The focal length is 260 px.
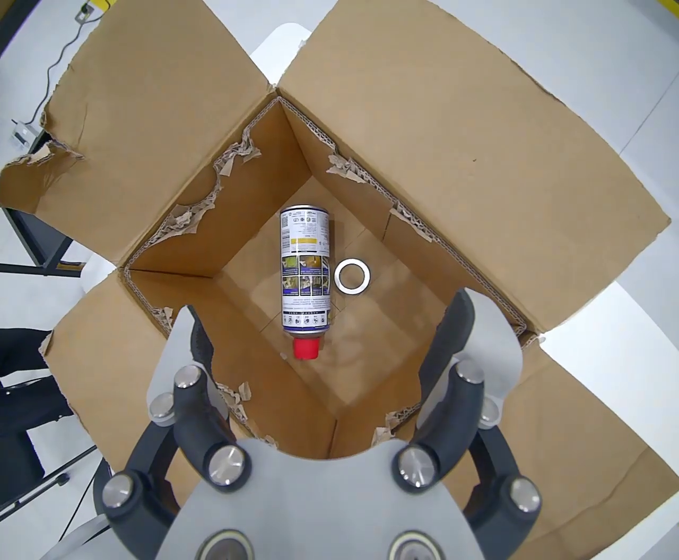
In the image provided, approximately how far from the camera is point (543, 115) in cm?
16.8

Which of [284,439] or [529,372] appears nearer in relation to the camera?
[529,372]

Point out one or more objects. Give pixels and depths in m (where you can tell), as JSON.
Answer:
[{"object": "cardboard box", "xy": [452, 133], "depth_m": 0.188}, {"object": "small white ring", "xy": [351, 277]}, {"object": "spray can", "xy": [304, 270], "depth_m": 0.317}]

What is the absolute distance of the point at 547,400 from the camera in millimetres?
178

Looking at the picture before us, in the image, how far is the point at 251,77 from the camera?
0.705 feet

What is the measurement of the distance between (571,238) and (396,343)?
0.231 metres

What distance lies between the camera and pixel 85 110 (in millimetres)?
186

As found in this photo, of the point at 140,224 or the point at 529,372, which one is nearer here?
the point at 529,372

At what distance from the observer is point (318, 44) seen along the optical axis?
0.207 m

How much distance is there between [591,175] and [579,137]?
2.8cm

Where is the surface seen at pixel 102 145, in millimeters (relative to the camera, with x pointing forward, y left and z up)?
(200, 192, 115)

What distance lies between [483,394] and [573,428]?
0.175 metres

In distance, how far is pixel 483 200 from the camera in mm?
188

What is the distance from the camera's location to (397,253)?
1.112 feet

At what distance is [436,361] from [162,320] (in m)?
0.250

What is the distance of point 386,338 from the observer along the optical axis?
0.356 meters

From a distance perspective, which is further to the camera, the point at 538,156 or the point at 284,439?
the point at 284,439

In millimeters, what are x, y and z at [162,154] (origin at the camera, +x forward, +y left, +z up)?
(219, 150, 113)
